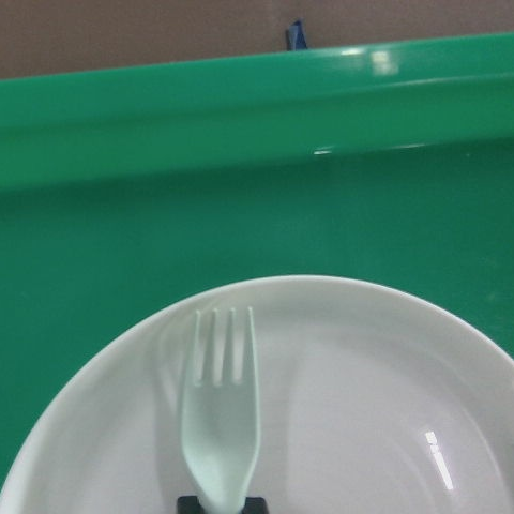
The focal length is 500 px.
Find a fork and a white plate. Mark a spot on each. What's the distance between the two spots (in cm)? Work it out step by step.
Fork: pixel (221, 411), depth ~ 15.5 cm
White plate: pixel (394, 407), depth ~ 16.2 cm
Gap across the image ~ 5.7 cm
Depth gap = 16.2 - 15.5 = 0.7 cm
Distance = sqrt(gap across the image**2 + depth gap**2) = sqrt(5.7**2 + 0.7**2) = 5.7 cm
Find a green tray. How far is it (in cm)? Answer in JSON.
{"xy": [26, 216], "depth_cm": 16.6}
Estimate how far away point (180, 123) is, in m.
0.145
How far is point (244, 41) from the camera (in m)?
0.176
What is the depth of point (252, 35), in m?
0.177
